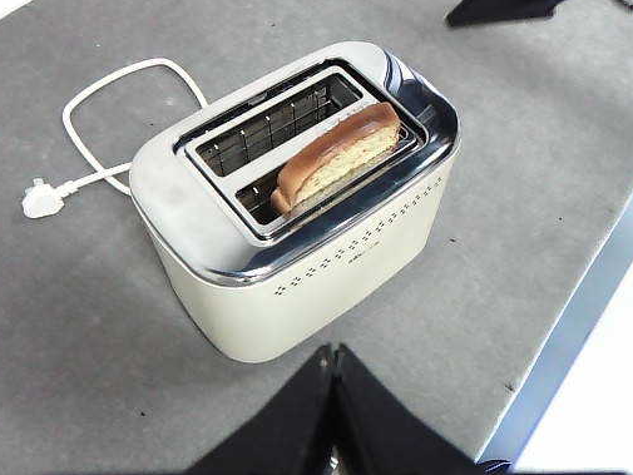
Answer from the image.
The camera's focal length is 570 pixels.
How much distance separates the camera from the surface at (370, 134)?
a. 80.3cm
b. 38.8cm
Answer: b. 38.8cm
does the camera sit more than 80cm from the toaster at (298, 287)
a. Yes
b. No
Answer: b. No
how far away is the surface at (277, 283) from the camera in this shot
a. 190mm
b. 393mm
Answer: b. 393mm
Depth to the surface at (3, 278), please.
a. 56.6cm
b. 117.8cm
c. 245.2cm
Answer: a. 56.6cm
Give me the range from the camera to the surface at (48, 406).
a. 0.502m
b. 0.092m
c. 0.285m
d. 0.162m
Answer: a. 0.502m
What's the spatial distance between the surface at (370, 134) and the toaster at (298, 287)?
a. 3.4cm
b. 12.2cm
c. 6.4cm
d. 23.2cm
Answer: b. 12.2cm
